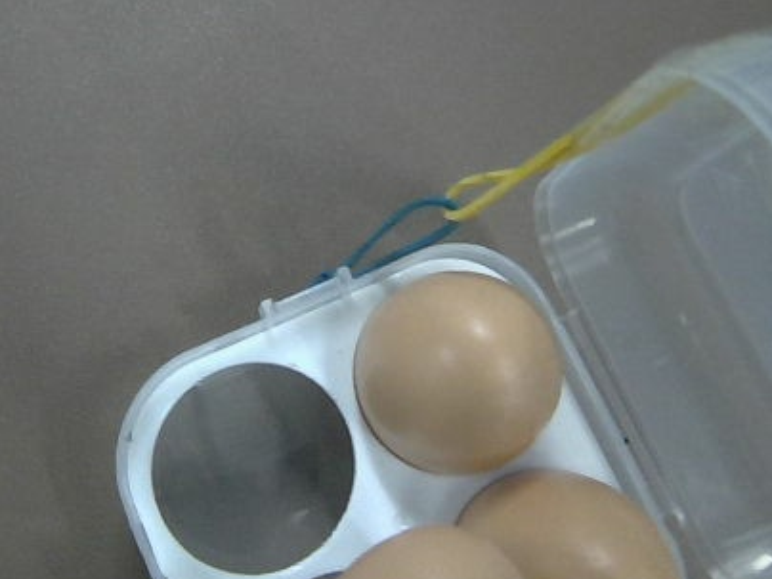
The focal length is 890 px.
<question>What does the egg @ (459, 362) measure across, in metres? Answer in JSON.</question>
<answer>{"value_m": 0.041}</answer>
